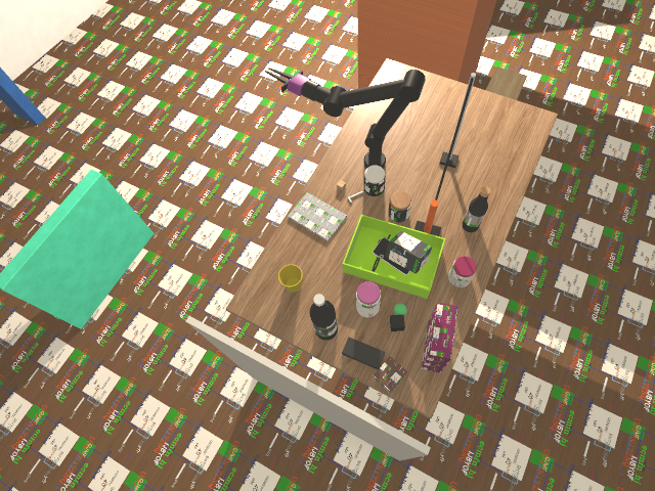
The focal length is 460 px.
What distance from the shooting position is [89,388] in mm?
2272

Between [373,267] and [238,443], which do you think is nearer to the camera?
[373,267]

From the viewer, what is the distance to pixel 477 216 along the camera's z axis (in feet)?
5.07

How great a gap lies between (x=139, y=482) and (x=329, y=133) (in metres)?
2.11

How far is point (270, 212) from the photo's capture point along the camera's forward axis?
104.06 inches

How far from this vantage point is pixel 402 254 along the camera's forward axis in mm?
1496

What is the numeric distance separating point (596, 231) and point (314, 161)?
160.2 centimetres

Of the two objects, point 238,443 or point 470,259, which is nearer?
point 470,259

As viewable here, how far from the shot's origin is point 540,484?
1.97 m

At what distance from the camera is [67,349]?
2.37 meters

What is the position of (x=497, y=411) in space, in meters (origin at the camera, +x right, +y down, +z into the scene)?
(0.777, 0.758, 2.105)

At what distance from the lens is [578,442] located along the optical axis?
2029 millimetres

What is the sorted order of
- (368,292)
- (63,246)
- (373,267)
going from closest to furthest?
1. (368,292)
2. (373,267)
3. (63,246)

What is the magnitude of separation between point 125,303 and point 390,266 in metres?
1.56

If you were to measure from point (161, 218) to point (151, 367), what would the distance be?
858 millimetres

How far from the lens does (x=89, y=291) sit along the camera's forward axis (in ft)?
7.68

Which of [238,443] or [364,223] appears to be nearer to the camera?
[364,223]

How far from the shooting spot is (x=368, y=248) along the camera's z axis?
164.6 cm

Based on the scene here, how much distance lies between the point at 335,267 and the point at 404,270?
243 millimetres

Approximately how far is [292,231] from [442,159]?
2.110 feet

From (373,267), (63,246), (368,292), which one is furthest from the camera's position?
(63,246)

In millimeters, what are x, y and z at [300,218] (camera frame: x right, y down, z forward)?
(-100, -100, 1707)

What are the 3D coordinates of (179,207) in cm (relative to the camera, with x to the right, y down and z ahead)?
(-86.4, -22.4, 269.9)
